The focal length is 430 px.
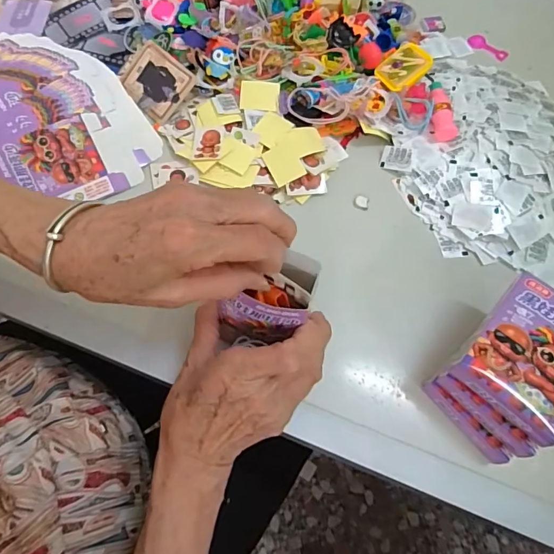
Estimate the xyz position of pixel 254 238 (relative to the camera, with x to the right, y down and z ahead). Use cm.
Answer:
(-1.3, -2.2, 22.3)

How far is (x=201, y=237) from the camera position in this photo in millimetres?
207

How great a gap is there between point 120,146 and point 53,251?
0.22 meters

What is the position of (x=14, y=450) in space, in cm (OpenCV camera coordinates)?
(-17.0, 10.8, 28.2)

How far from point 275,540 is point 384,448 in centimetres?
65.8

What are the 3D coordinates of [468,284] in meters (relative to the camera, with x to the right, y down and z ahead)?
(0.164, 0.003, 0.387)

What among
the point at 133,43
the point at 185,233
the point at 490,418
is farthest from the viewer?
the point at 133,43

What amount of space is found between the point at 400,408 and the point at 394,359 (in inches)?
1.40

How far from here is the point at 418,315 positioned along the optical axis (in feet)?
1.25

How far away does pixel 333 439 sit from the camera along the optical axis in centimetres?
33.8

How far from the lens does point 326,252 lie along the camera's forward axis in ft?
1.29

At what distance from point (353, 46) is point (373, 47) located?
24 mm

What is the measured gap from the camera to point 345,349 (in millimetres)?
368

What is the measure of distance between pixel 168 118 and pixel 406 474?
0.38m

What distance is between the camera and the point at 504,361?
0.29 meters

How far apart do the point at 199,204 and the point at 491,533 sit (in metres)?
0.96

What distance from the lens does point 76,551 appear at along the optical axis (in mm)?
317

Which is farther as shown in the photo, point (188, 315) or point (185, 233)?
point (188, 315)

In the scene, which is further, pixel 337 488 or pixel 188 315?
pixel 337 488

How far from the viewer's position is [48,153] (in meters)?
0.38

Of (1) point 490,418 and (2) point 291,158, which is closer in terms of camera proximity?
(1) point 490,418

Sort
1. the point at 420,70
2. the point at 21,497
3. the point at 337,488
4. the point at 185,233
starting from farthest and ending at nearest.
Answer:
the point at 337,488, the point at 420,70, the point at 21,497, the point at 185,233

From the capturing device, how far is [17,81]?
383 millimetres
